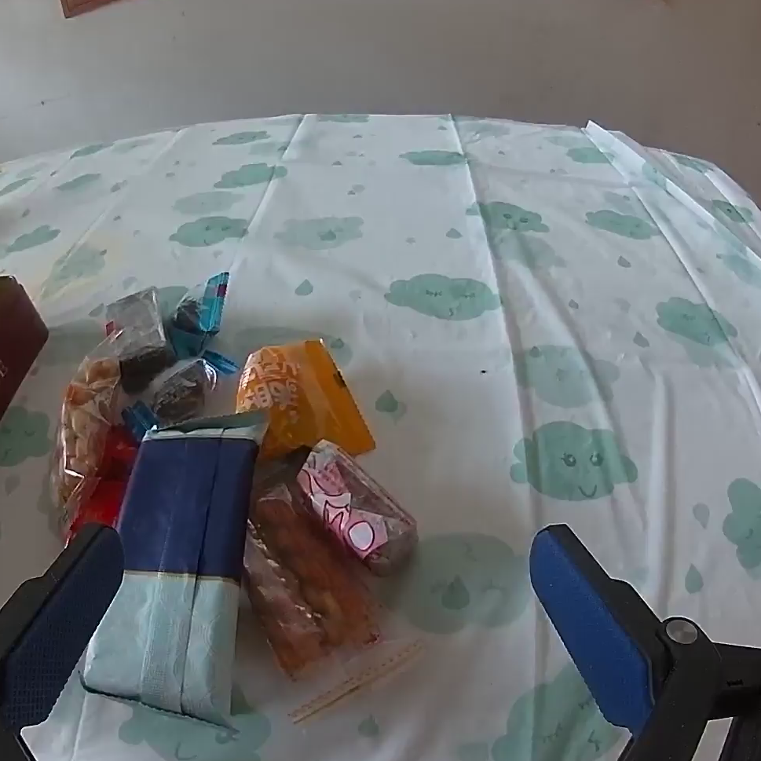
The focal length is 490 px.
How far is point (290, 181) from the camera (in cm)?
41.0
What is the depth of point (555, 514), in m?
0.193
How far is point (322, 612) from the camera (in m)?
0.164
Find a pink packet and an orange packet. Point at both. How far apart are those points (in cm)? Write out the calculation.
Pink packet: pixel (364, 517), depth ≈ 17.0 cm
Orange packet: pixel (294, 382), depth ≈ 21.7 cm
Difference across the image ≈ 5.6 cm
Depth difference = 21.7 − 17.0 = 4.7 cm
Total distance = √(difference across the image² + depth difference²) = √(5.6² + 4.7²) = 7.3 cm
